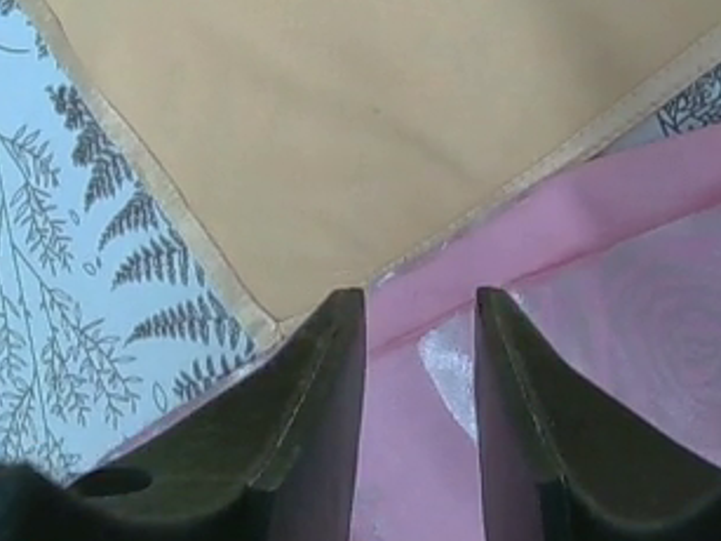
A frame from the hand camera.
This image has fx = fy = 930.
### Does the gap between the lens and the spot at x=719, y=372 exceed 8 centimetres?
Yep

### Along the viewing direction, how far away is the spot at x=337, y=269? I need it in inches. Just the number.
10.2

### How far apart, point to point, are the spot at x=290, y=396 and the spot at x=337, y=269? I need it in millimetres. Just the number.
160

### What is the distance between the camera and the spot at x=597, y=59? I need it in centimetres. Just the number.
21.7

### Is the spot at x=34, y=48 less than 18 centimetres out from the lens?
Nope

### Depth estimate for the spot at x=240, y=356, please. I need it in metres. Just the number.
0.279

